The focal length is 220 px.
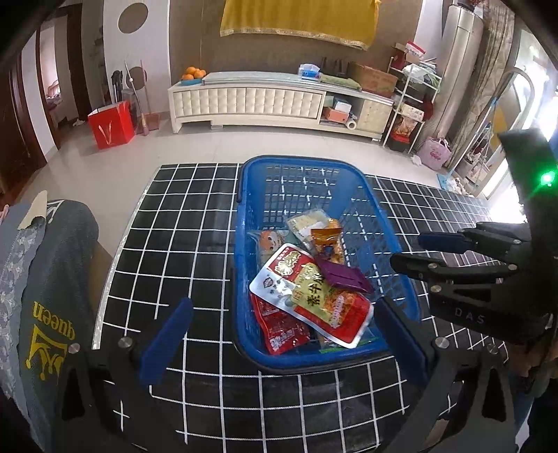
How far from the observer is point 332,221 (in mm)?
302

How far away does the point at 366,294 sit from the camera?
24.1cm

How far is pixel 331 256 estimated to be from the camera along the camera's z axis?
0.870 feet

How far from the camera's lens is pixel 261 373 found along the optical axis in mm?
226

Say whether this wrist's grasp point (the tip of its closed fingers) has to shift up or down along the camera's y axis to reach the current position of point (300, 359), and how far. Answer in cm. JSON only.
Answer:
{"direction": "down", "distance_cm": 5.7}

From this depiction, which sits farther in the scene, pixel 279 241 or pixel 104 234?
pixel 104 234

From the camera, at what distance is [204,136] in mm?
1348

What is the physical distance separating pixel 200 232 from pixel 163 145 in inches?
51.81

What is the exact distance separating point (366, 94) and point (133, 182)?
168.4 cm

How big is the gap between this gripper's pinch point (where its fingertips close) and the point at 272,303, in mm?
110

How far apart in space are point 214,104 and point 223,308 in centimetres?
145.0

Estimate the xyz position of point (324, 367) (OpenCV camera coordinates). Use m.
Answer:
(0.032, 0.102, 0.138)

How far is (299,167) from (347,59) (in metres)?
1.687

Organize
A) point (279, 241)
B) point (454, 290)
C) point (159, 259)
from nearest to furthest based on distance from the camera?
point (454, 290) → point (279, 241) → point (159, 259)

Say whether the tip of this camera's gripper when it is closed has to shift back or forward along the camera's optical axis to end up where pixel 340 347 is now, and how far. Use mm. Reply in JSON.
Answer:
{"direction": "forward", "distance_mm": 70}

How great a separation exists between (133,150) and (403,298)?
1.739 meters

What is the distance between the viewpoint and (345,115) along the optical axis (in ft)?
4.591

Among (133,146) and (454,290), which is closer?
(454,290)

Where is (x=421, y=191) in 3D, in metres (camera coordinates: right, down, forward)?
(0.399, -0.119, 0.509)

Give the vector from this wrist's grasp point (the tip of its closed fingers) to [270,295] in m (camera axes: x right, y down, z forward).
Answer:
(-0.013, 0.035, 0.104)

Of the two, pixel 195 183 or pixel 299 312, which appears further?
pixel 195 183

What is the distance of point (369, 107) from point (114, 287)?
1.767 m

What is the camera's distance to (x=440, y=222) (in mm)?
444

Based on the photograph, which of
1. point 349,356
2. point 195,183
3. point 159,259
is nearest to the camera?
point 349,356

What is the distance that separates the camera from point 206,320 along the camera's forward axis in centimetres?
26.0

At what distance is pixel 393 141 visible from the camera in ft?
4.900

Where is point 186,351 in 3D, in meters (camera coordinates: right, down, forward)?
(-0.125, 0.154, 0.229)
